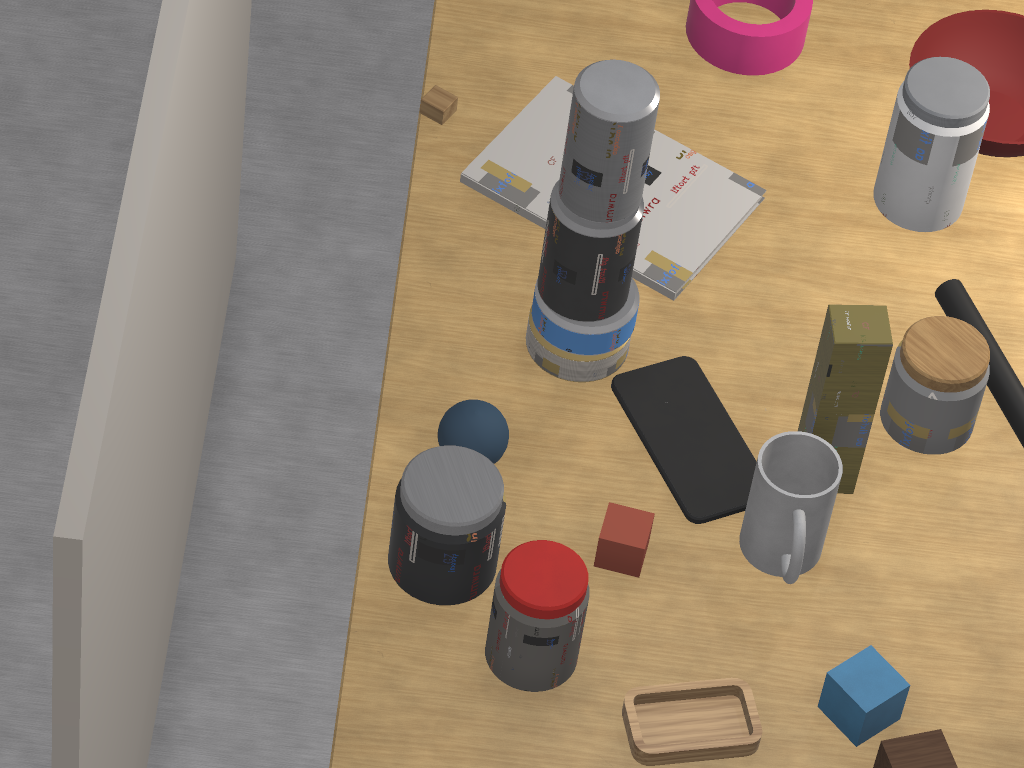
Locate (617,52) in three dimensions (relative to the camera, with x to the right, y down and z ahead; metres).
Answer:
(0.093, -0.292, 3.348)

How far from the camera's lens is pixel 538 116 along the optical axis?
327.4 centimetres

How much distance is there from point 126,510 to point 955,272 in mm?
758

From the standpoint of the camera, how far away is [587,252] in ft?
9.780

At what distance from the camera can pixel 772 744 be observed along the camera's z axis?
2.889 m

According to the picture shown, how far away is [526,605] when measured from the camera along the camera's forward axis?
110.92 inches

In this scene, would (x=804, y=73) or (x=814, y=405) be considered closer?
(x=814, y=405)

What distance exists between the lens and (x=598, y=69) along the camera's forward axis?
2906 mm

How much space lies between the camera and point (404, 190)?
4.067m

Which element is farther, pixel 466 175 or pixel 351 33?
pixel 351 33

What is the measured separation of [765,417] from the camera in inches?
121.89

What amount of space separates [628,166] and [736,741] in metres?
0.446

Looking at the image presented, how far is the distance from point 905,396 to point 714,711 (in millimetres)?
322

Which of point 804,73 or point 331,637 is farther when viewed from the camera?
point 331,637

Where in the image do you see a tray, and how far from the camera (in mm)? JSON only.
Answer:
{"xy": [691, 721], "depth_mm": 2892}

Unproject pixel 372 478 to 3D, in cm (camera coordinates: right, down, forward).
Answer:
(-11.1, 7.5, 301.6)

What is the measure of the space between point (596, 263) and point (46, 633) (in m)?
0.901

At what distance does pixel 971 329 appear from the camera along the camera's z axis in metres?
3.052
